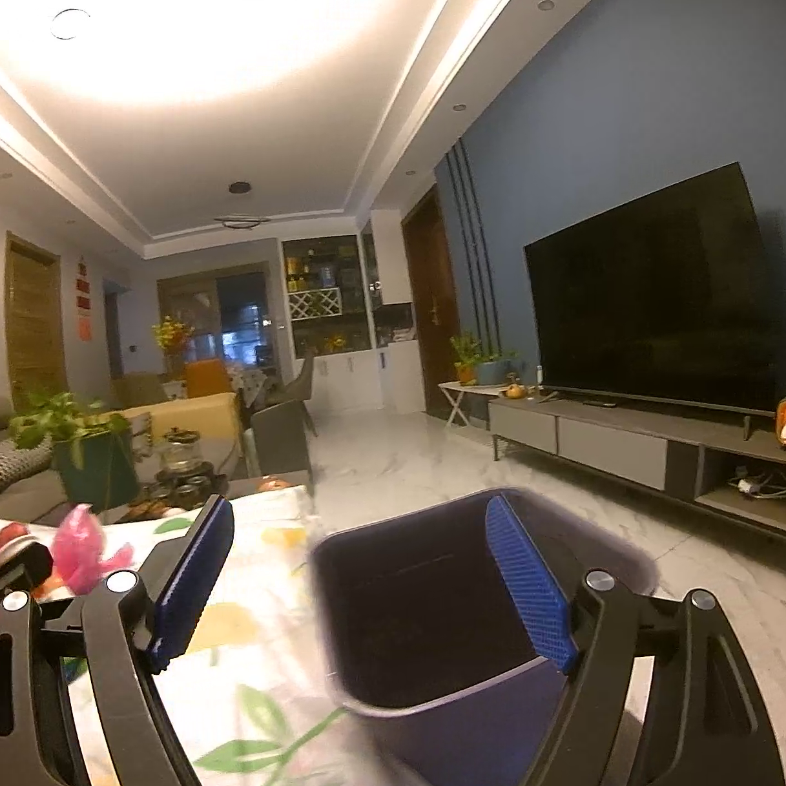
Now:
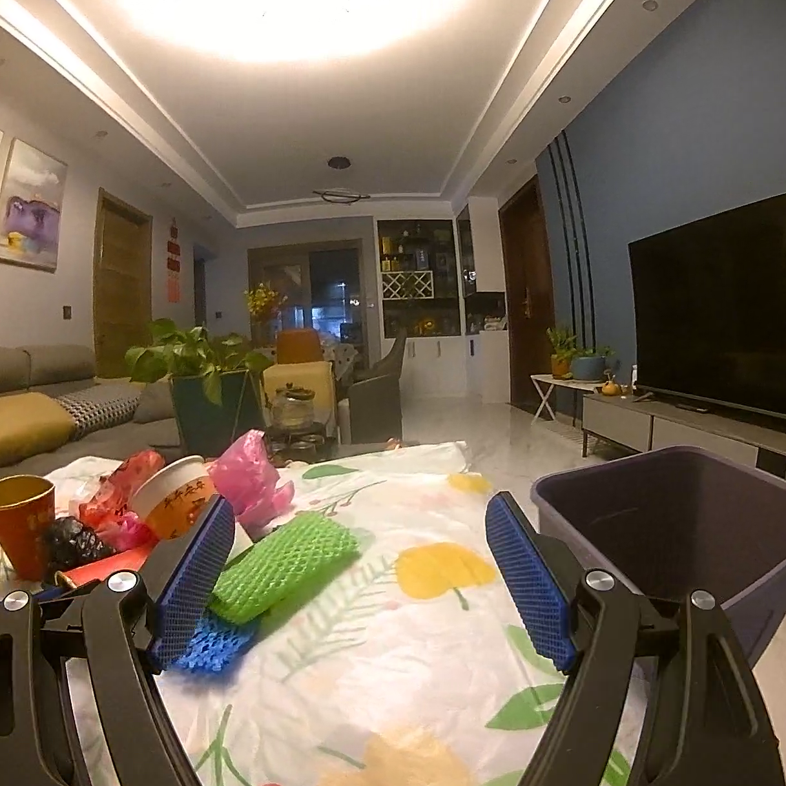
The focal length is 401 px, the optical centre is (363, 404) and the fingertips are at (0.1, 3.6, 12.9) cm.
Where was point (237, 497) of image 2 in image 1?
[71, 563]
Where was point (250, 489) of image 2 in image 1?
[74, 559]
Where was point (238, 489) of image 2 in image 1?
[67, 558]
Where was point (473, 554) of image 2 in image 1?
[247, 614]
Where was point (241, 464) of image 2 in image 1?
[68, 537]
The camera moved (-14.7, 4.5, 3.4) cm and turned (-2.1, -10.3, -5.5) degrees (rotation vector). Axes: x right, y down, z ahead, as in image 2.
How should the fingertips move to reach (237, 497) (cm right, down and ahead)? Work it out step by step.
Same point in image 1: (71, 563)
Lens distortion: too large to triangulate
Depth by eye ≈ 33.0 cm
Right of the camera ≈ -11.0 cm
Down from the camera ≈ 8.1 cm
From the fingertips = (right, down, depth) − fingertips = (-11.0, 8.1, 33.0) − (0.1, 3.6, 12.9) = (-11.1, 4.5, 20.1) cm
Between the fingers? no
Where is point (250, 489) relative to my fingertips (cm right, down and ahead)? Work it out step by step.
Same point in image 1: (74, 559)
Lens distortion: too large to triangulate
Depth by eye ≈ 33.4 cm
Right of the camera ≈ -9.9 cm
Down from the camera ≈ 7.4 cm
From the fingertips = (right, down, depth) − fingertips = (-9.9, 7.4, 33.4) − (0.1, 3.6, 12.9) = (-10.0, 3.8, 20.5) cm
Between the fingers? no
